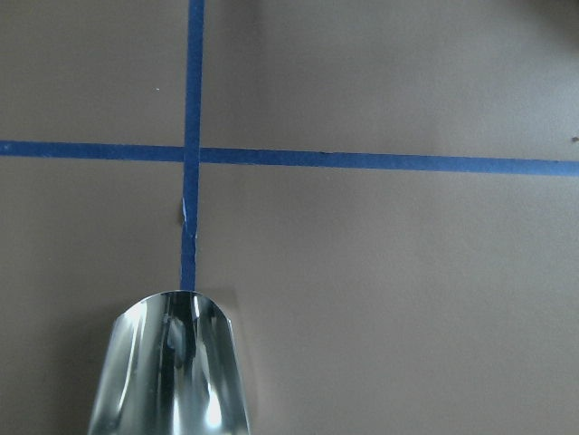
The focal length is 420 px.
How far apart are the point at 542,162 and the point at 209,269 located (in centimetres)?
23.9

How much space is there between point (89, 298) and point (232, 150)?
13.6cm

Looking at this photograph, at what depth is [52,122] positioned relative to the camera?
27.2 cm

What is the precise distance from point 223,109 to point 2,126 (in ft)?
0.47

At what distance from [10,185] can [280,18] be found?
0.21m

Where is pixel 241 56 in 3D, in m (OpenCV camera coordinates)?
(-0.033, -0.105, 0.276)

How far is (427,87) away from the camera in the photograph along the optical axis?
283 millimetres

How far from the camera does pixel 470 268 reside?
288mm

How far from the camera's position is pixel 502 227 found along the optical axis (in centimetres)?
28.8

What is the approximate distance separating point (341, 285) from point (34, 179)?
0.21m

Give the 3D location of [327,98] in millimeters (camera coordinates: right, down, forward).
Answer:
(25, -79, 280)

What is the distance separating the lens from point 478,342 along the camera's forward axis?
0.951ft

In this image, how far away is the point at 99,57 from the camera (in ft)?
0.89

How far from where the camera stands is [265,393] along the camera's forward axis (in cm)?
28.5

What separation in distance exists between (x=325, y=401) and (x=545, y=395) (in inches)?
6.15

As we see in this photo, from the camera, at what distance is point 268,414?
0.28 m

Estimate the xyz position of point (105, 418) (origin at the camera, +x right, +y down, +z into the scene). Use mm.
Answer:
(-110, 120, 248)

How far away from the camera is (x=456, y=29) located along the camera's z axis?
0.28 m
